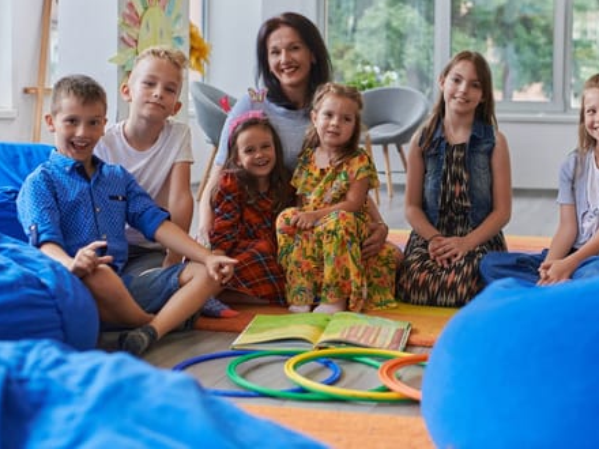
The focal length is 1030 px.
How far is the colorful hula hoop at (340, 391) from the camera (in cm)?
232.4
